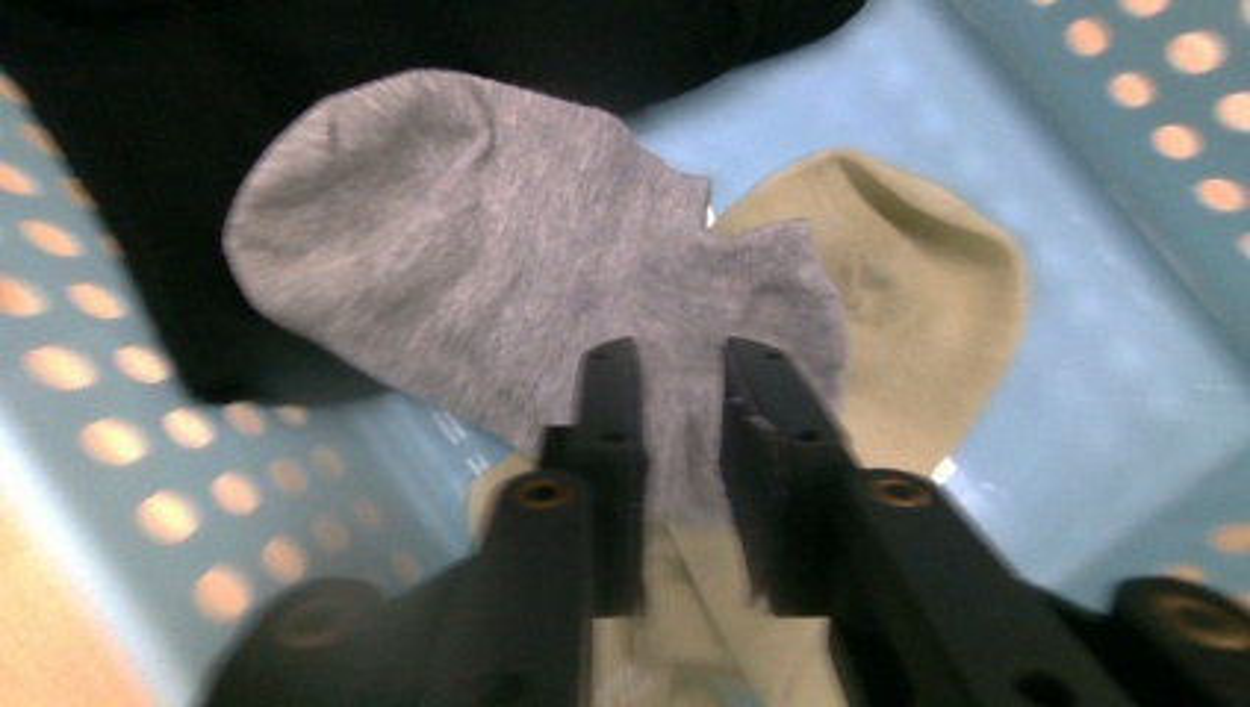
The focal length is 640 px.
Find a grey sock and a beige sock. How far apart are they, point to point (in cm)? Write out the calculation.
Grey sock: at (487, 251), depth ≈ 15.8 cm
Beige sock: at (900, 296), depth ≈ 15.4 cm
Offset in the image plane ≈ 10.1 cm
Depth offset = 15.8 - 15.4 = 0.4 cm
Total distance = sqrt(offset in the image plane^2 + depth offset^2) = sqrt(10.1^2 + 0.4^2) = 10.1 cm
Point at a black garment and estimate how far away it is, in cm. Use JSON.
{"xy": [148, 222], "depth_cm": 13.9}
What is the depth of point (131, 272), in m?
0.13
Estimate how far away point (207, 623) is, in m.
0.10
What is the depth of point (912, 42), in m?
0.16
